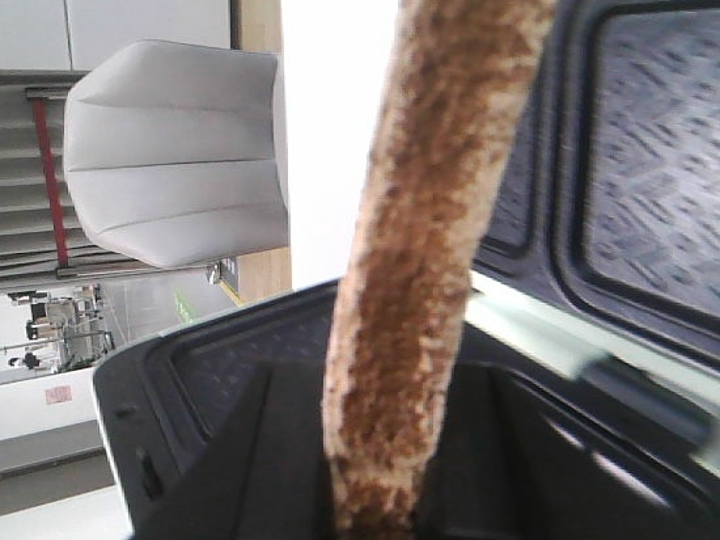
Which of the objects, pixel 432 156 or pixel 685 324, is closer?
pixel 432 156

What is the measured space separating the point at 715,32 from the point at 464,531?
0.188 meters

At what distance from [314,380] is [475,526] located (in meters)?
0.039

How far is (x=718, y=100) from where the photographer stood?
19.9cm

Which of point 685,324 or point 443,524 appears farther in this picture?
point 685,324

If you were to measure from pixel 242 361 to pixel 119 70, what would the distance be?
1230 millimetres

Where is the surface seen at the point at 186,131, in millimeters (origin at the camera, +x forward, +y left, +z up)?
(1464, 392, 313)

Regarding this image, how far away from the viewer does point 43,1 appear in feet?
8.611

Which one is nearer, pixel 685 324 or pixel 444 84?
pixel 444 84

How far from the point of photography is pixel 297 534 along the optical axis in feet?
0.243

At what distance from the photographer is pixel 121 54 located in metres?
1.357

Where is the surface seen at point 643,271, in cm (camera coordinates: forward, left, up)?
(23.3, -10.4, -0.1)

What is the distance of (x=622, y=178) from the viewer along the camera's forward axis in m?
0.237

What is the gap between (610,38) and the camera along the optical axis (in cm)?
23.3

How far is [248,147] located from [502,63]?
1514 millimetres

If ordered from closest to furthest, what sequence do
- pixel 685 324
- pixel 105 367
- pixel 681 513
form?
pixel 681 513, pixel 685 324, pixel 105 367

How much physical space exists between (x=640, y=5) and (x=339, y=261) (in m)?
0.418

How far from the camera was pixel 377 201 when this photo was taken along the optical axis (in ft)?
0.244

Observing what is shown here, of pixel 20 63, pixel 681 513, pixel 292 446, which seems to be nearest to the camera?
pixel 292 446

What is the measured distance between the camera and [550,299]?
0.277m

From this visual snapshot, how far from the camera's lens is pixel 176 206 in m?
1.459

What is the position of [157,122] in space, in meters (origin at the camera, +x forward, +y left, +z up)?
(1.438, 0.448, 0.327)

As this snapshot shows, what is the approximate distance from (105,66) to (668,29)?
1379 millimetres
